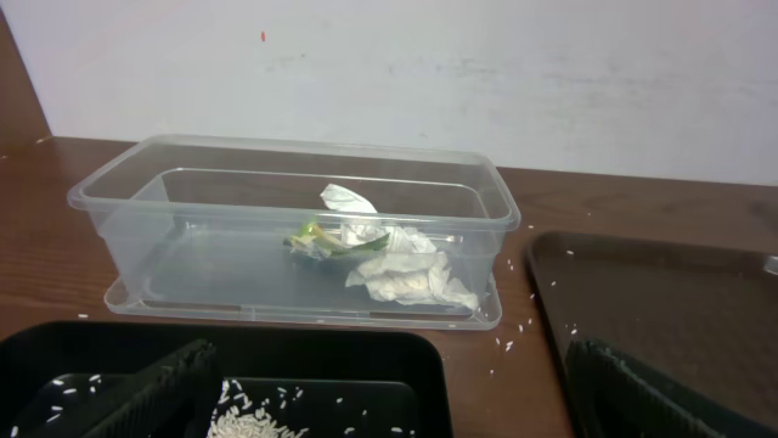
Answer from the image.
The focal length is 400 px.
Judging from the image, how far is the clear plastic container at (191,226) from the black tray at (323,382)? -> Straight-line distance, the clear plastic container at (191,226) to the black tray at (323,382): 14.3 cm.
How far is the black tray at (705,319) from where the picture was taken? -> Relative to the camera, the black tray at (705,319) sits at a depth of 35.2 cm.
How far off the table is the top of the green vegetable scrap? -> The top of the green vegetable scrap is 9.0 cm above the table.
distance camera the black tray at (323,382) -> The black tray at (323,382) has a depth from the camera of 27.3 cm.
